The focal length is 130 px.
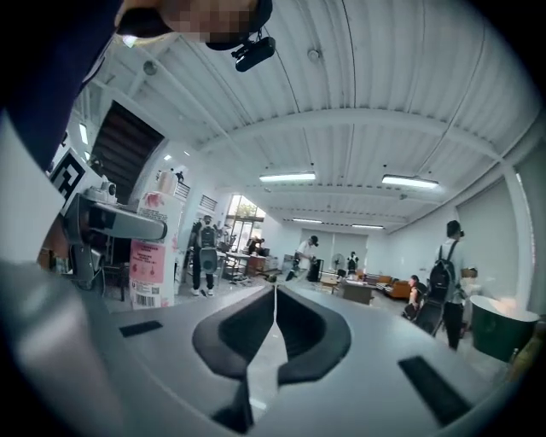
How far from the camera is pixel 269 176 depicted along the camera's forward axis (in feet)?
9.152

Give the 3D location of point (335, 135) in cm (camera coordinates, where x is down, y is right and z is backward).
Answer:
(-138.6, 100.4, -180.2)

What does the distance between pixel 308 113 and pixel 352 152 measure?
114.5 cm

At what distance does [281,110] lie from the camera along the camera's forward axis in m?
1.572

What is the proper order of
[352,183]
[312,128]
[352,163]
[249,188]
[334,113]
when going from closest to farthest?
[334,113]
[312,128]
[352,163]
[352,183]
[249,188]

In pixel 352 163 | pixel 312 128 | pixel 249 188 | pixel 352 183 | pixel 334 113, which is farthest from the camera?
pixel 249 188

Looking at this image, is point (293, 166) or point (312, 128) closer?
point (312, 128)

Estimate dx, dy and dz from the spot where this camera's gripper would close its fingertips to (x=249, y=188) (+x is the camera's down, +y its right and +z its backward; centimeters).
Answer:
(-107.8, -85.3, -409.5)

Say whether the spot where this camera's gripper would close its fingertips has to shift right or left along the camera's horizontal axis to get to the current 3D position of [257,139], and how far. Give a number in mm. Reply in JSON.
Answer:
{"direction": "left", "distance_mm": 336}

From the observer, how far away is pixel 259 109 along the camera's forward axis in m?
1.601

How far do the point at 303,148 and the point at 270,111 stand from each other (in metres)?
0.937

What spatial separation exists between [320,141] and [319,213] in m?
3.195

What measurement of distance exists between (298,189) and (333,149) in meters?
1.656

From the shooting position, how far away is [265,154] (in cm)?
262.3

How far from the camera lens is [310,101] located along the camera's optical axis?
1347 millimetres

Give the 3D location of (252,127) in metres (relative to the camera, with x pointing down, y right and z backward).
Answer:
(-1.502, -0.380, -1.844)

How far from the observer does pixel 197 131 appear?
2.067m

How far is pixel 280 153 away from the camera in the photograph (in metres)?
2.513

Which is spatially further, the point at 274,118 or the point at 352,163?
the point at 352,163

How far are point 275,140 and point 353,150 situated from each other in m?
1.472

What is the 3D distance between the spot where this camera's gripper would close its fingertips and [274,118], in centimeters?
226.9

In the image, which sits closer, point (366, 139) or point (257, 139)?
point (366, 139)

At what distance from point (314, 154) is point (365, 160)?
1.042 meters

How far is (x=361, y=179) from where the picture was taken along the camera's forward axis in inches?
106.79

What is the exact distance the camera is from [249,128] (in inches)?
73.31

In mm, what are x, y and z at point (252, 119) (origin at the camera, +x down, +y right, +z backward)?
(-1629, -366, -1800)
